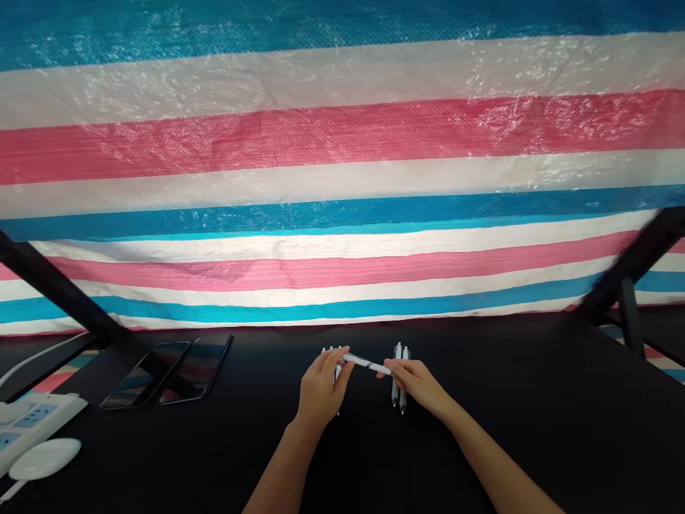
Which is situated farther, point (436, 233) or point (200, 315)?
point (200, 315)

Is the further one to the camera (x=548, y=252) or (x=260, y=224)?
(x=548, y=252)

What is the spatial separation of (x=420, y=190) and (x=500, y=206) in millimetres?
122

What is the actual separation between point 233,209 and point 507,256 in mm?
458

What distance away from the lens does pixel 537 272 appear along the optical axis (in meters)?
0.421

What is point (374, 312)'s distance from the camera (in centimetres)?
48.2

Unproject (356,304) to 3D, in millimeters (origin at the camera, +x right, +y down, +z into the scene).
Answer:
(31, 127, 454)

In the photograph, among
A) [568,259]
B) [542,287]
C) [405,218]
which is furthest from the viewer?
[542,287]

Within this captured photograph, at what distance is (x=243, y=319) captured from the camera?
1.606 ft

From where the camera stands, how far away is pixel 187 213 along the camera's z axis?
33.9 centimetres

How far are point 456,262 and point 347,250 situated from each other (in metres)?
0.195

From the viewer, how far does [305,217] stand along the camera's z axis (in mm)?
319

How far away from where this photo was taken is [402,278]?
39.8cm

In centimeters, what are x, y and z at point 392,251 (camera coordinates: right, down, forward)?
(8.2, -1.2, 36.1)

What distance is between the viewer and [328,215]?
0.318 metres

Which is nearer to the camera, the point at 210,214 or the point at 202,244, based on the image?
the point at 210,214

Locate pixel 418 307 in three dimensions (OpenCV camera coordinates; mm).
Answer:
(162, 142, 466)

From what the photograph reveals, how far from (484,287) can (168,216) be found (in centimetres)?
55.7

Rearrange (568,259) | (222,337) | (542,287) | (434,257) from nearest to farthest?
(434,257) < (568,259) < (542,287) < (222,337)

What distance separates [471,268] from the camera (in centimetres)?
39.2

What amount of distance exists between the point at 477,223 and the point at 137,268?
1.832 feet

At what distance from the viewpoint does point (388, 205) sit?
308 millimetres

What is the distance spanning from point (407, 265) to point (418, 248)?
46 mm
